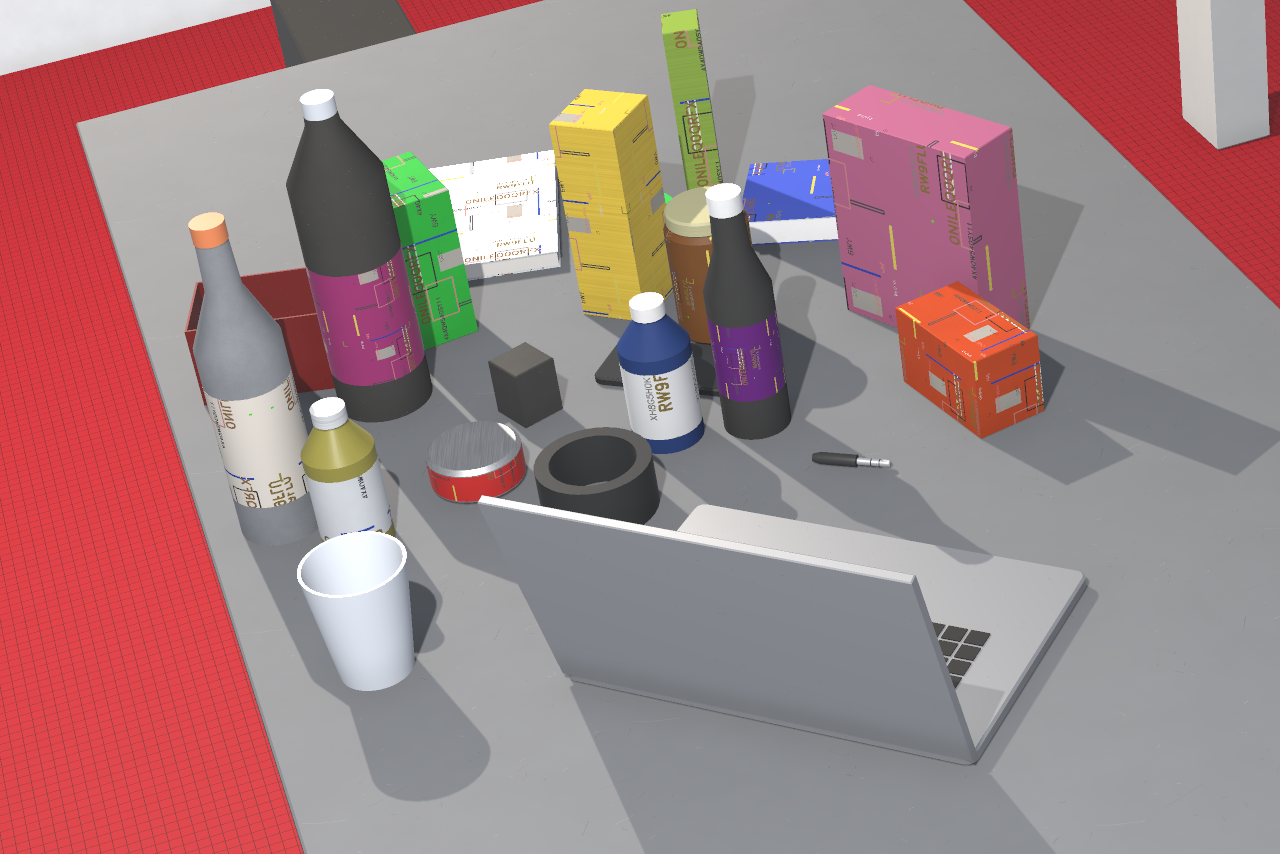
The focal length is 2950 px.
the block at (525, 384) z distance from camera: 263 cm
the spot at pixel (61, 605) z distance from camera: 422 cm
the spot at pixel (790, 417) z distance from camera: 260 cm
the cup at (362, 607) z distance from camera: 230 cm
the spot at pixel (366, 583) z distance from camera: 238 cm
the can at (475, 461) z distance from camera: 255 cm
the spot at pixel (775, 361) distance from viewpoint: 255 cm
lens-to-spot at pixel (966, 220) distance: 256 cm
